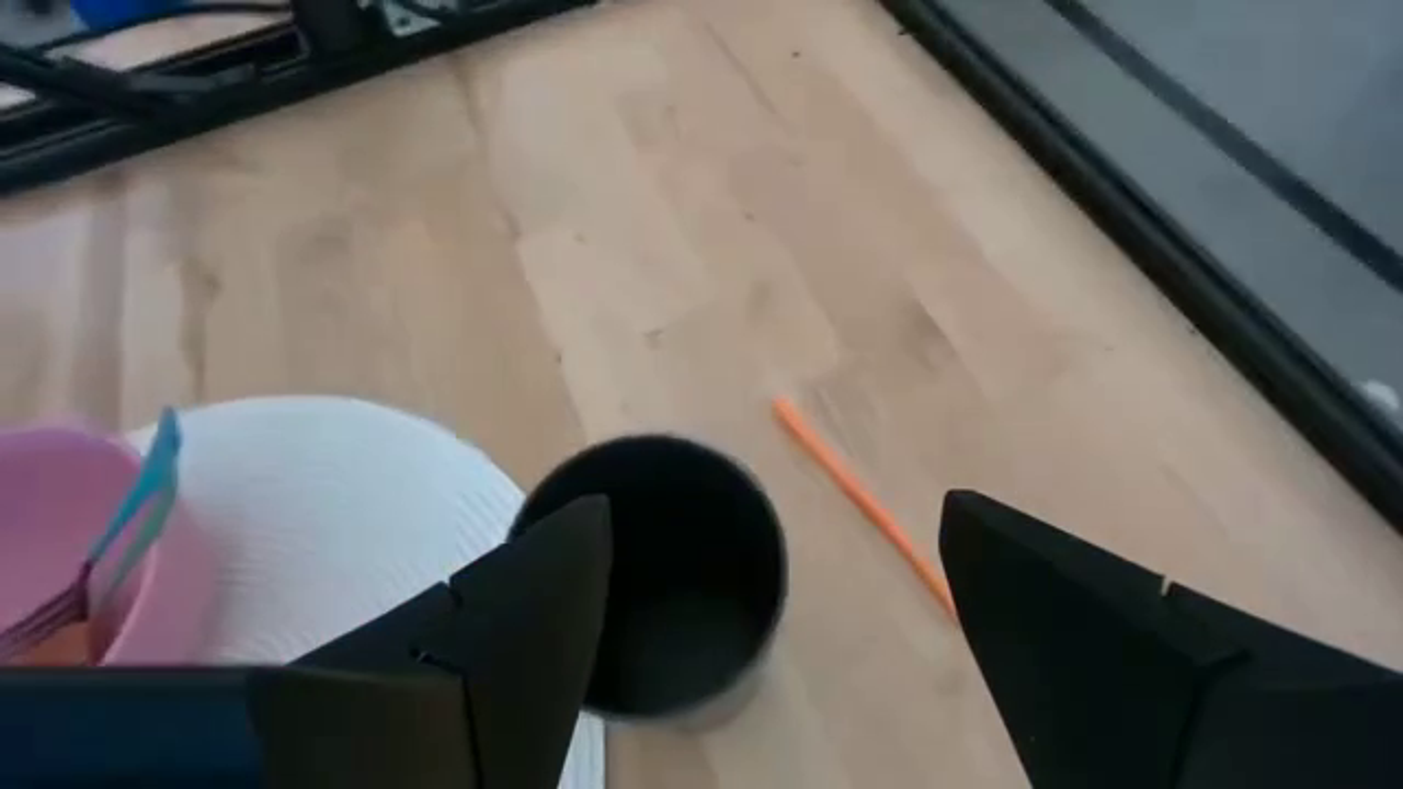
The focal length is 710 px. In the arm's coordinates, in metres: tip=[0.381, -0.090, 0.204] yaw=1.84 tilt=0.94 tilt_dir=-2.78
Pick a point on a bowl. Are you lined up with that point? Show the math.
Bowl: pixel (66, 559)
Going straight down, the gripper lands at: (792, 721)
Error right in the picture ≈ -0.326 m
Error up in the picture ≈ 0.068 m
Picture right, in the arm's axes = (cos(yaw), sin(yaw)) = (cos(1.84), sin(1.84)) = (-0.266, 0.964)
Picture up, in the arm's axes = (-sin(yaw), cos(yaw)) = (-0.964, -0.266)
Move = error right · picture right + error up · picture up = -0.326 · (-0.266, 0.964) + 0.068 · (-0.964, -0.266) = (0.021, -0.332) m
New position = tip + move = (0.381, -0.090) + (0.021, -0.332) = (0.402, -0.422) m
Length of the move = √(0.021² + (-0.332)²) = 0.333 m
Lined up (within 0.02 m)? 0.333 ≥ 0.02, so no
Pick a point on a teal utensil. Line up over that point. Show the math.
Teal utensil: pixel (161, 465)
Going straight down, the gripper lands at: (792, 721)
Error right in the picture ≈ -0.227 m
Error up in the picture ≈ 0.077 m
Picture right, in the arm's axes = (cos(yaw), sin(yaw)) = (cos(1.84), sin(1.84)) = (-0.266, 0.964)
Picture up, in the arm's axes = (-sin(yaw), cos(yaw)) = (-0.964, -0.266)
Move = error right · picture right + error up · picture up = -0.227 · (-0.266, 0.964) + 0.077 · (-0.964, -0.266) = (-0.014, -0.239) m
New position = tip + move = (0.381, -0.090) + (-0.014, -0.239) = (0.367, -0.329) m
Length of the move = √((-0.014)² + (-0.239)²) = 0.239 m
Lined up before the move (within 0.02 m)? 0.239 ≥ 0.02, so no
